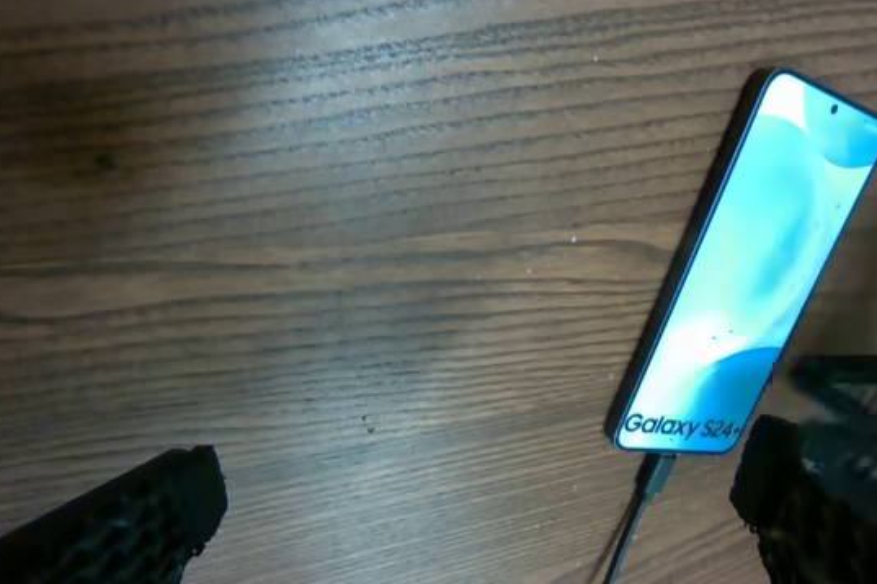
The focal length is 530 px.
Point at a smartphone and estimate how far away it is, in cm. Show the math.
Pixel: (805, 141)
Edges: (650, 449), (829, 89)
Size in pixels = √((829 − 650)² + (449 − 89)²) = 402 px
Real size ≈ 15.6 cm
Depth = focal length × real size ÷ size in pixels = 530 × 15.6 ÷ 402 = 20.6 cm
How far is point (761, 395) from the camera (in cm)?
25.7
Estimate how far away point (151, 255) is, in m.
0.14
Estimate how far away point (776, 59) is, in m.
0.19
